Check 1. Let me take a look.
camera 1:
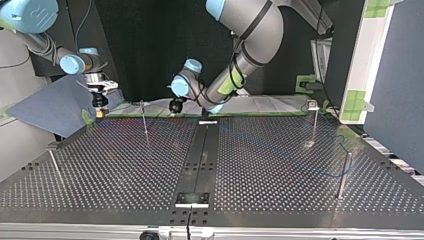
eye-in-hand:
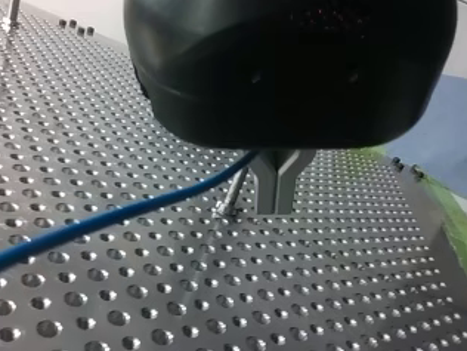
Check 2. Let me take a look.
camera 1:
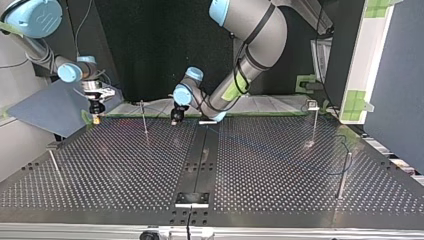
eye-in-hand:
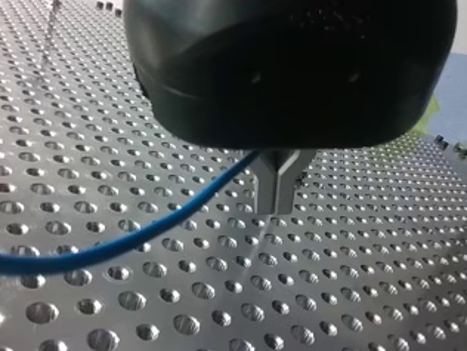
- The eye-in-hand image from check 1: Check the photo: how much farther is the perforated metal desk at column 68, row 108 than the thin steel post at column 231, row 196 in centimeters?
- 7.2 centimetres
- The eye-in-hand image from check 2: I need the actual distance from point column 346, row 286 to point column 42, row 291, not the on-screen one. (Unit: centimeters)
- 12.9 centimetres
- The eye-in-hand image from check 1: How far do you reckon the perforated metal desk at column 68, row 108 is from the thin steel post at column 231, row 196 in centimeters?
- 17.0 centimetres
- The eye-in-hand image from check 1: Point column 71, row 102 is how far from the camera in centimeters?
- 39.7 centimetres
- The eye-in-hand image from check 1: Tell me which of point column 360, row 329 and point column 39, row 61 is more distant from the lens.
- point column 39, row 61
